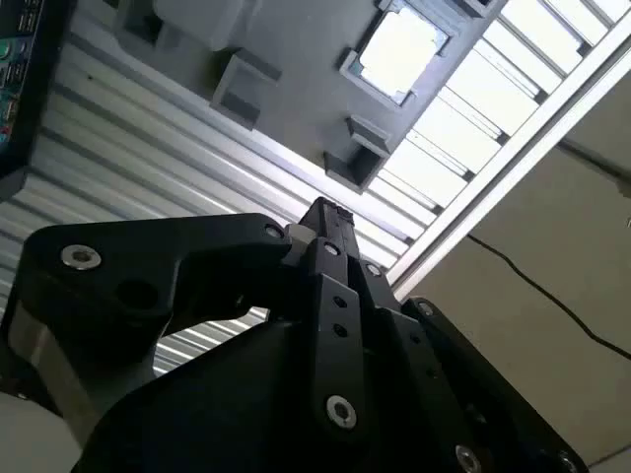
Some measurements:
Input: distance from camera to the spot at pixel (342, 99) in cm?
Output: 29.5
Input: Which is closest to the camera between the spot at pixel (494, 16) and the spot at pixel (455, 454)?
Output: spot at pixel (455, 454)
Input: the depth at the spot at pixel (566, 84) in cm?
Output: 29.7
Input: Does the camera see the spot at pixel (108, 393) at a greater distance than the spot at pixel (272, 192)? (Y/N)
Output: N
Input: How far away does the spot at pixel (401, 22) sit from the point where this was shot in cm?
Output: 25.6
